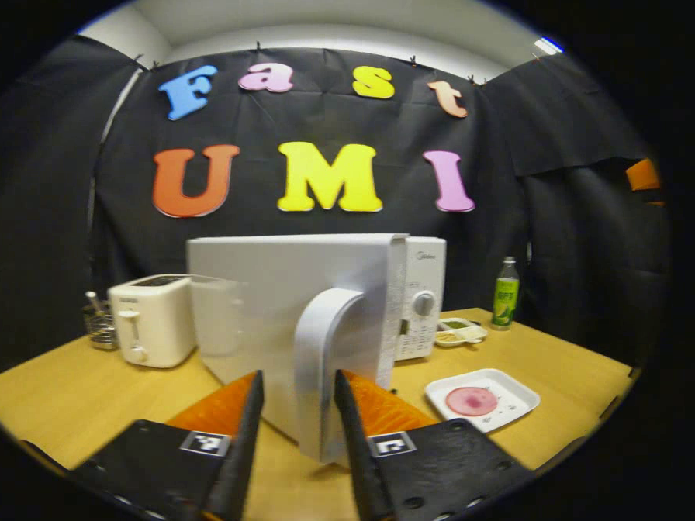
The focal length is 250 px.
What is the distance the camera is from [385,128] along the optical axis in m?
0.814

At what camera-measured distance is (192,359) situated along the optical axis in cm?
34.7

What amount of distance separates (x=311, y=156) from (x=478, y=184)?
0.684 m

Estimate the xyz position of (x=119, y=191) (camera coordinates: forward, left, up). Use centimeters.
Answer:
(54.3, 75.8, 28.7)

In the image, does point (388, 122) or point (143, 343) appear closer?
point (143, 343)

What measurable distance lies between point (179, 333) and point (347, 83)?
107.7 cm

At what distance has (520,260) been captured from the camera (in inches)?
35.32

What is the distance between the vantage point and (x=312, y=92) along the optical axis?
0.736 meters

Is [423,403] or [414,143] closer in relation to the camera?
[423,403]

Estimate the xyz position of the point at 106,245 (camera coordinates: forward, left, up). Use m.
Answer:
(0.546, 0.812, 0.071)

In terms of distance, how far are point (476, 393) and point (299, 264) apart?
324 mm

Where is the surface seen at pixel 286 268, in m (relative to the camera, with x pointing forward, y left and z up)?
(0.158, 0.040, -0.006)

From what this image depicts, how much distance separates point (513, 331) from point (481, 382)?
319mm

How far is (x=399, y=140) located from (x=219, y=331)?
2.946ft

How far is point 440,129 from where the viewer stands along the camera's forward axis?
857 millimetres

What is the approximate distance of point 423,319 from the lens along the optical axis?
0.382m

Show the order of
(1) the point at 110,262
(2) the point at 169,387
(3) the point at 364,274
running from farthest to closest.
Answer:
(1) the point at 110,262 > (2) the point at 169,387 > (3) the point at 364,274

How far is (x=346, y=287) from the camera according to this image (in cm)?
13.9

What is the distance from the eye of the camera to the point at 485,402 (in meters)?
0.243

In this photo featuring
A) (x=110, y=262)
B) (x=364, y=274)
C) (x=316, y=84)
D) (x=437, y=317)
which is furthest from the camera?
(x=316, y=84)

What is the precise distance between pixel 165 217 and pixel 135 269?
0.757 ft

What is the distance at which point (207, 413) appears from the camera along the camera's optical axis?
0.077 metres

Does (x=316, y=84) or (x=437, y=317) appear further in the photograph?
(x=316, y=84)
